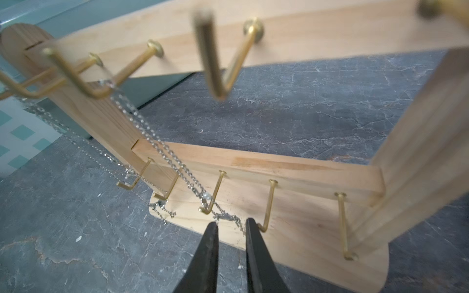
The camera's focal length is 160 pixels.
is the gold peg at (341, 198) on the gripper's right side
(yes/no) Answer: Yes
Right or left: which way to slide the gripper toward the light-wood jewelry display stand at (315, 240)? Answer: Right
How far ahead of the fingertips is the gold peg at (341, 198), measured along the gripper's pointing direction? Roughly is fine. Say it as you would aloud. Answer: Thirteen millimetres
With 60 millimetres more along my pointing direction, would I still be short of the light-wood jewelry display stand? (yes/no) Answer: No
